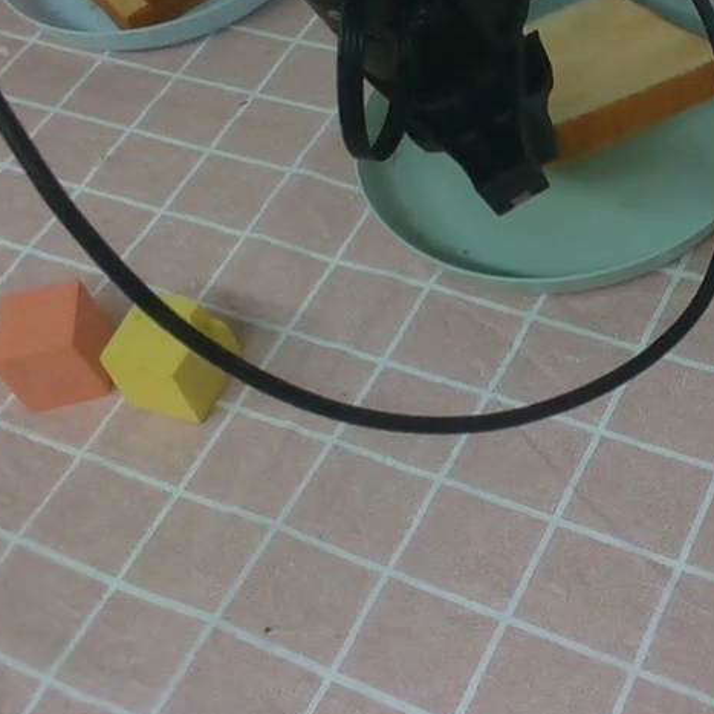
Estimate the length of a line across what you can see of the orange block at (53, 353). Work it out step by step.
Real size ≈ 4.8 cm
Endpoints: (41, 288), (64, 404)
Size in pixels = sqrt((64 - 41)^2 + (404 - 288)^2) = 118 px
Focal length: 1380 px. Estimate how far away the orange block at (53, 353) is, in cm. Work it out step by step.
Distance from the camera = focal length * real size / size in pixels = 1380 * 4.8 / 118 = 56.1 cm
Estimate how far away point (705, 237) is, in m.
0.570
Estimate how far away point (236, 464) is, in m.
0.539
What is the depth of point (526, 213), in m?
0.593
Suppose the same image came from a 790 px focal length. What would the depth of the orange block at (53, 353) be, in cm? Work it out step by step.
Distance from the camera = focal length * real size / size in pixels = 790 * 4.8 / 118 = 32.1 cm
